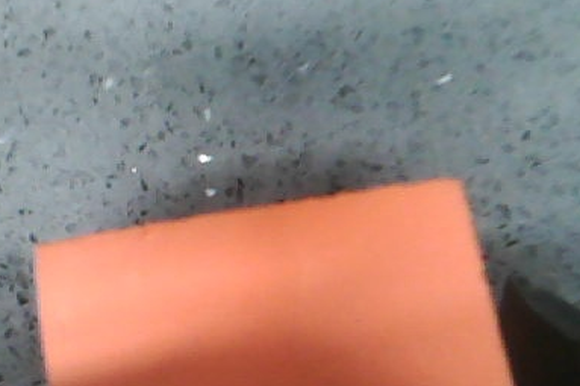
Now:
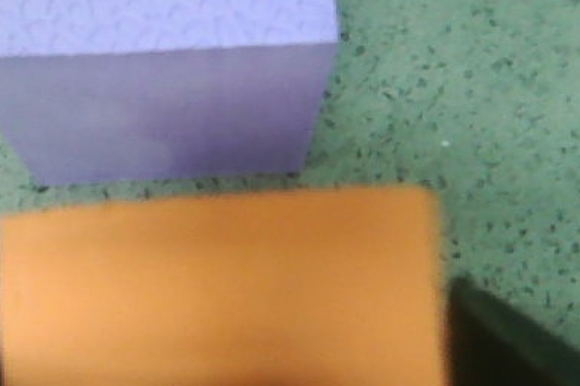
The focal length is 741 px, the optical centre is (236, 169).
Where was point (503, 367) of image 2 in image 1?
on the gripper
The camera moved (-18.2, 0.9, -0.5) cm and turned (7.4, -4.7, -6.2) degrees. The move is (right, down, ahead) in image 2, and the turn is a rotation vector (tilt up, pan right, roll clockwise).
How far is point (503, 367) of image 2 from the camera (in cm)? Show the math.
In image 1: it moves with the camera, so can't triangulate
Estimated depth ≈ 9.2 cm
